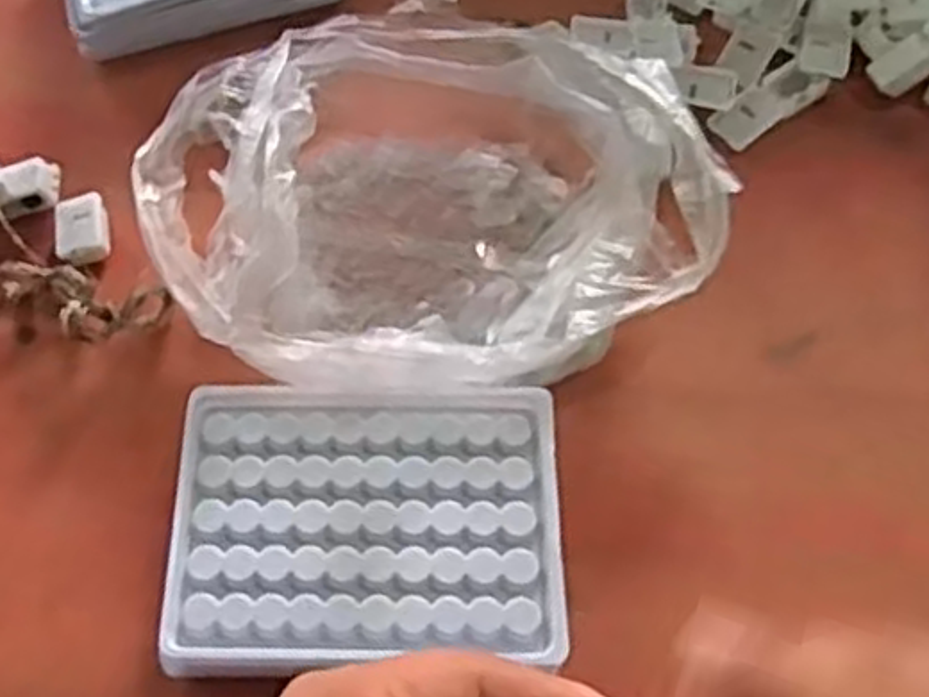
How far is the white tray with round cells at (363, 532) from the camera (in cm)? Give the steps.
Opposite edges: (169, 532), (561, 532)
Physical size ~ 13.6 cm
Apparent size = 561 - 169 = 392 px
Focal length ~ 1170 px
Distance from the camera = focal length * physical size / apparent size = 1170 * 13.6 / 392 = 40.6 cm
